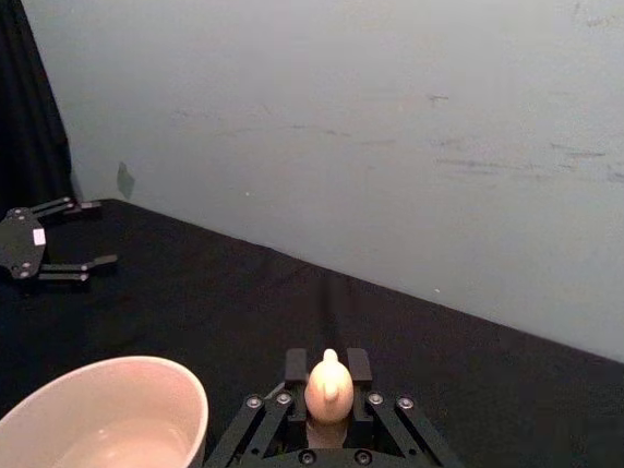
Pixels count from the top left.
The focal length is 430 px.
I want to know how far point (211, 158) is from the camera.
A: 2.589 m B: 1.282 m C: 5.229 m D: 0.635 m
Answer: D
Depth check: which is nearer the camera, point (369, 25) or the cup located at (85, 428)?
A: point (369, 25) B: the cup located at (85, 428)
Answer: B
Give me the depth of point (297, 169).
A: 1.126 m B: 0.539 m
Answer: B
How far is point (564, 292) located from the cup located at (85, 428)?
A: 0.202 m B: 0.099 m C: 0.048 m D: 0.412 m
Answer: D
Which is closer to the camera if you compare point (290, 263) and point (564, 292)?
A: point (290, 263) B: point (564, 292)
Answer: B
What's the distance to point (224, 153) from the camera position?
A: 0.613 m B: 1.101 m
Answer: A
What's the camera depth reading for point (332, 158)?
A: 0.109 m B: 1.071 m C: 0.233 m D: 0.499 m
Answer: D
How far would I have to move to get from point (369, 25) to point (211, 158) in a straight line?
A: 0.164 m B: 0.605 m C: 0.315 m D: 0.086 m
Answer: C
